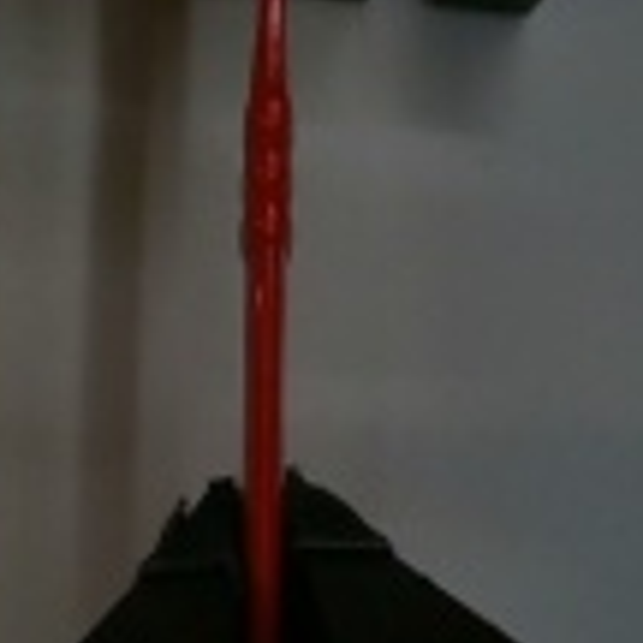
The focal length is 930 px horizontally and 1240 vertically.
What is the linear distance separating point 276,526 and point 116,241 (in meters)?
0.101

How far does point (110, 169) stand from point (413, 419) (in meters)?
0.077

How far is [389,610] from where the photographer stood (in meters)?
0.099

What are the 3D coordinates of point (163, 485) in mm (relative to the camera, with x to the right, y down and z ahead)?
(-35, 27, 202)

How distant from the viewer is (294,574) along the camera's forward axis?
0.364ft

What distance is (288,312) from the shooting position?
0.204 m

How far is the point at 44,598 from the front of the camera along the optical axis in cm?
19.9

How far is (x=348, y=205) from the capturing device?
205 millimetres

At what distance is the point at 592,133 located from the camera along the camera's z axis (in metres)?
0.209

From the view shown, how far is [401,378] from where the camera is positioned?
0.206 metres

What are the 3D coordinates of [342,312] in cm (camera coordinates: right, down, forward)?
(0.4, -0.1, 20.5)

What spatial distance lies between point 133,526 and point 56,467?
0.78 inches

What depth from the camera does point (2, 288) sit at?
7.84 inches

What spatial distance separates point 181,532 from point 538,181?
0.119 metres

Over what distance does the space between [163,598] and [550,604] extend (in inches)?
5.10

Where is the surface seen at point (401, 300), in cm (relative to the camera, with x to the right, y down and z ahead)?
(1.7, -0.3, 20.6)

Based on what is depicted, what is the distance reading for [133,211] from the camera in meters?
0.201

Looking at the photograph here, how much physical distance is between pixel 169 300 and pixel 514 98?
80mm
